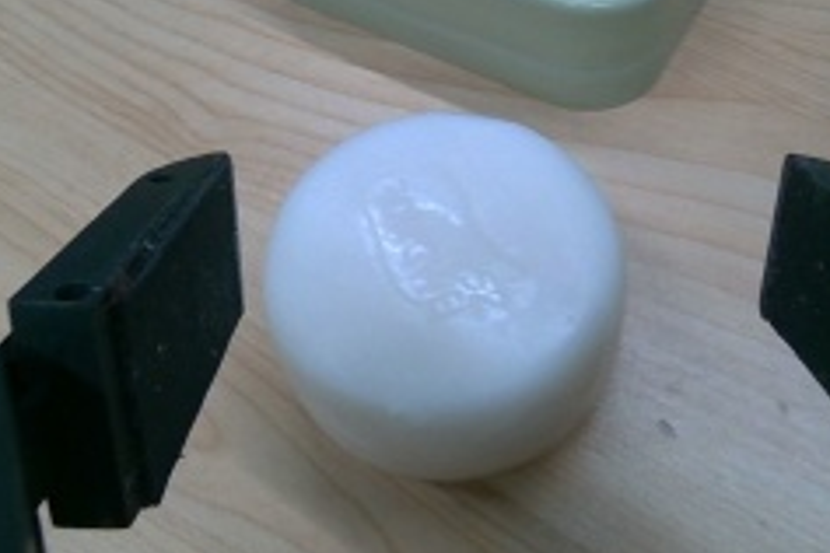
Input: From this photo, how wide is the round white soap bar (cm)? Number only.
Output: 6.0
